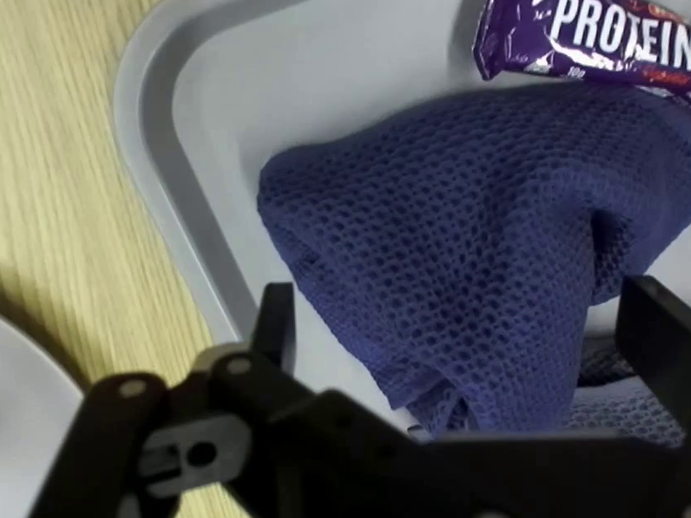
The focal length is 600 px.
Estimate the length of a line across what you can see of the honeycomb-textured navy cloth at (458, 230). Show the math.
True span ~ 14.4 cm
Edges: (364, 364), (563, 83)
Apparent span = sqrt((563 - 364)**2 + (364 - 83)**2) = 344 px
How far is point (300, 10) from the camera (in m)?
0.234
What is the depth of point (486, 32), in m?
0.224
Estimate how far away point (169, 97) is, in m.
0.243
